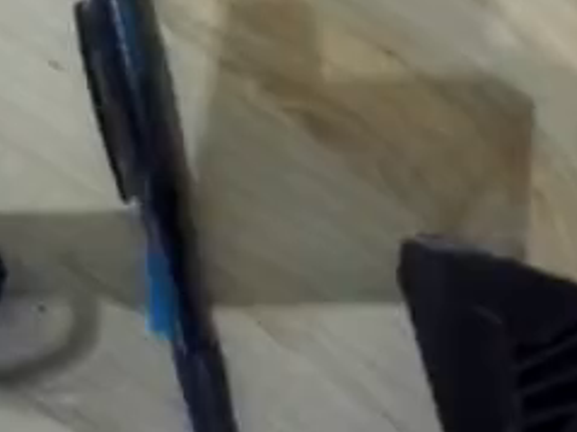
the slim dark blue-black pen near [155, 191]–the spot at pixel [302, 283] distance (cm): 4.5
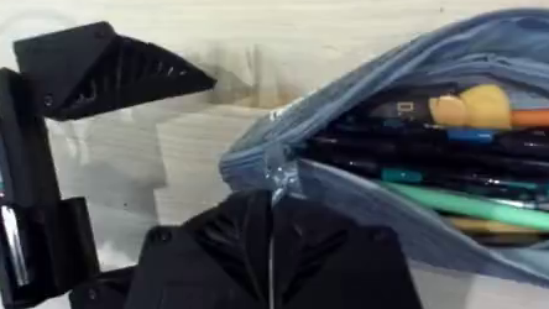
the spot at pixel [544, 237]–the pens near [460, 165] distance (cm): 6.0
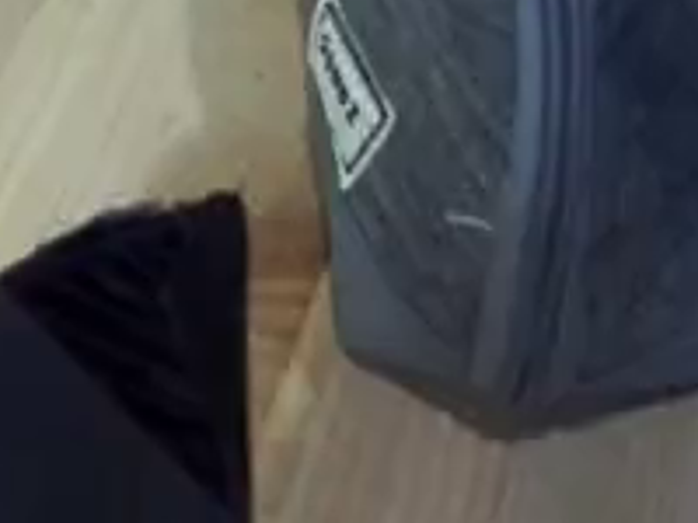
the spot at pixel [270, 434]–the bag near [542, 88] distance (cm): 8.9
